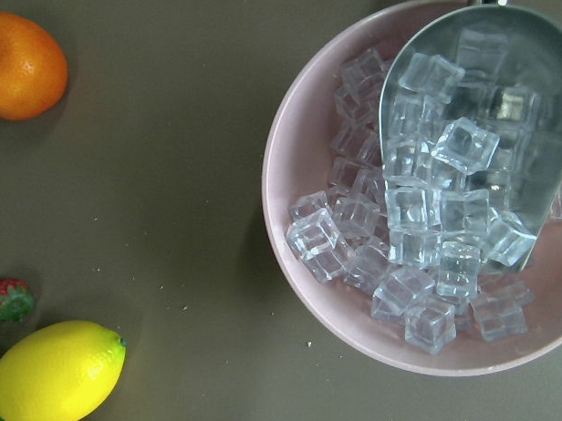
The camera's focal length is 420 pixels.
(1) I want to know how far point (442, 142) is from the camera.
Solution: 0.228 meters
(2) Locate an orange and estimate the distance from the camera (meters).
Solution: (21, 62), 0.282 meters
